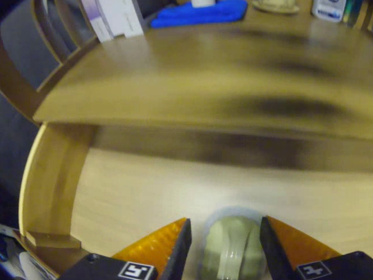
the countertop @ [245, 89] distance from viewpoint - 12.5 cm
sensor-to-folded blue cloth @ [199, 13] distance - 21.1 cm
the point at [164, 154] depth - 24.7 cm
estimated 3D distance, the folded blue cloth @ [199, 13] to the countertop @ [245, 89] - 19.9 cm
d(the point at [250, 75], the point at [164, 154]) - 16.1 cm
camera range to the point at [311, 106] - 10.5 cm
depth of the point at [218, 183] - 20.7 cm
